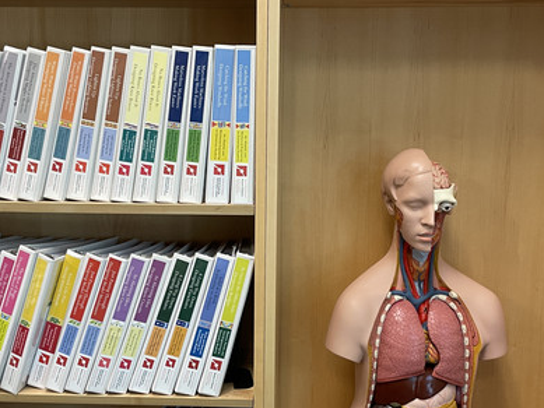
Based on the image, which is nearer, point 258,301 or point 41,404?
point 258,301

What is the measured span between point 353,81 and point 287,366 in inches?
27.2

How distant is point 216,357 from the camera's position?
137 cm

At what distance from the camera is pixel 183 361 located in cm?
137

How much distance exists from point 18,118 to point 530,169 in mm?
1102

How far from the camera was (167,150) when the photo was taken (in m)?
1.33

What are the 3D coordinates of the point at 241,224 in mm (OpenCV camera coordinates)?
(-71, 47, 1624)

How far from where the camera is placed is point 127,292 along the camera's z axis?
4.47 feet

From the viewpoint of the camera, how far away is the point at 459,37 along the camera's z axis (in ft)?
5.16

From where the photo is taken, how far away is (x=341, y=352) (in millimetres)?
1447

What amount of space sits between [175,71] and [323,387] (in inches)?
33.1

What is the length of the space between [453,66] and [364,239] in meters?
0.44

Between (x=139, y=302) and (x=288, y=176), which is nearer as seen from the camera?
(x=139, y=302)

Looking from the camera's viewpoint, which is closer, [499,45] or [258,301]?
[258,301]

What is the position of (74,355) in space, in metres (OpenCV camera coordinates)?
(-0.39, 0.30, 1.37)

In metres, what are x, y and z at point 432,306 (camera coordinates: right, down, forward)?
(0.33, 0.21, 1.44)

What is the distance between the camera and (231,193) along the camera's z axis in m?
1.33

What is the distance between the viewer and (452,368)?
4.65 ft

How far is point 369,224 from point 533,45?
20.9 inches

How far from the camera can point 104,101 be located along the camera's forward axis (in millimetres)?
1338

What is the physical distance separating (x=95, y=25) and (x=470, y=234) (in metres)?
0.97
